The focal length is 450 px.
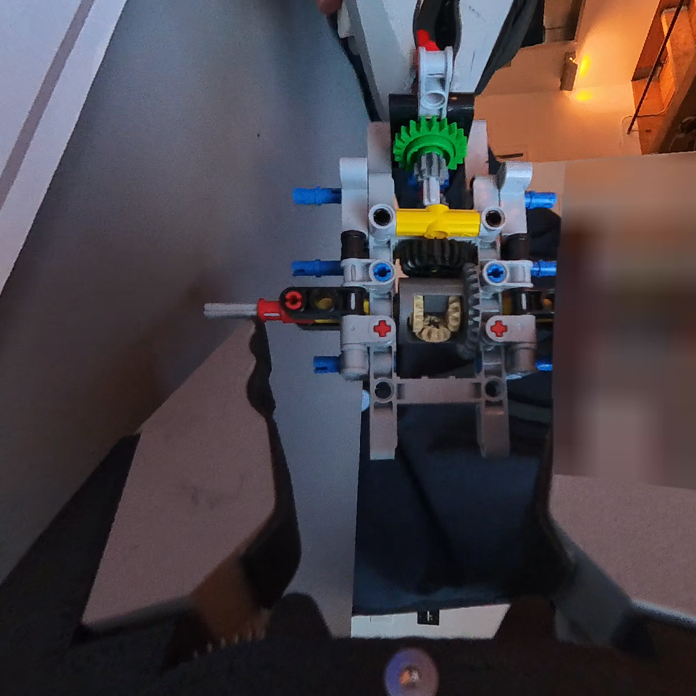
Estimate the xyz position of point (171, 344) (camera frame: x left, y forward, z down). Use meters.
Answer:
(0.051, 0.148, -0.001)

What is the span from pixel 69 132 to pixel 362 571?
411 mm

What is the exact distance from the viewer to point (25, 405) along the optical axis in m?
0.10

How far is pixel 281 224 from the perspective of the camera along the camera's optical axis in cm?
22.9

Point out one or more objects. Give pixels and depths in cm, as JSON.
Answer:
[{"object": "grey brick-built gear assembly", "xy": [436, 283], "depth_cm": 13.1}]

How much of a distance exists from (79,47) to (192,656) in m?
0.13

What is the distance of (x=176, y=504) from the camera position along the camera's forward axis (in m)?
0.08

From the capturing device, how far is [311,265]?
0.15 metres

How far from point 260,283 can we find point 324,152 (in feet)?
0.45

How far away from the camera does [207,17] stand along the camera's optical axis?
176 mm

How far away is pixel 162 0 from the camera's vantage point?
0.15 meters

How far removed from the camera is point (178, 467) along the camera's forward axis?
86 millimetres

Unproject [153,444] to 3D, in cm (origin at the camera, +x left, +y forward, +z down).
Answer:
(3.5, 9.1, 1.8)

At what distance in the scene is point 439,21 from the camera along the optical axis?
16.3 centimetres

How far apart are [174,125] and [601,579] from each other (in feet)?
0.55
